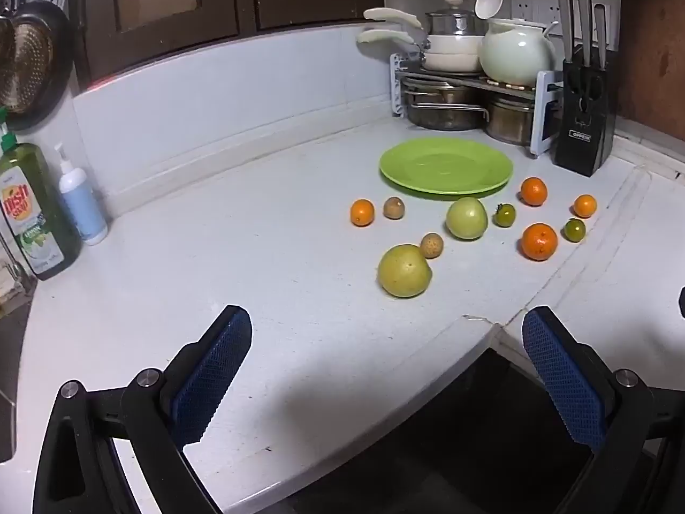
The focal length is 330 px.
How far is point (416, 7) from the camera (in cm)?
72.5
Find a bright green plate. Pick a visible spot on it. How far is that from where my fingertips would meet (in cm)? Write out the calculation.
Where the fingertips would meet: pixel (386, 299), depth: about 13.1 cm
Bright green plate: pixel (431, 164), depth: about 56.7 cm
Forward = object depth - fingertip depth = 56.7 - 13.1 = 43.6 cm
Right of the fingertips: about 7.8 cm
Down from the fingertips: about -12.2 cm
Total distance = sqrt(forward^2 + right^2 + down^2) = sqrt(43.6^2 + 7.8^2 + (-12.2)^2) = 45.9 cm
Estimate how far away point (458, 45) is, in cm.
63.5
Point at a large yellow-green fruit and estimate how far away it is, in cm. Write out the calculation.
Position in the image: (404, 270)
Edge pixels: (390, 249), (415, 295)
Size in the image = sqrt((415 - 390)^2 + (295 - 249)^2) = 52 px
Physical size: about 4.9 cm
Depth = focal length * physical size / size in the image = 330 * 4.9 / 52 = 31.1 cm
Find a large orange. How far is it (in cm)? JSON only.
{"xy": [538, 239], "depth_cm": 33.0}
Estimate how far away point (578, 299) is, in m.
0.288
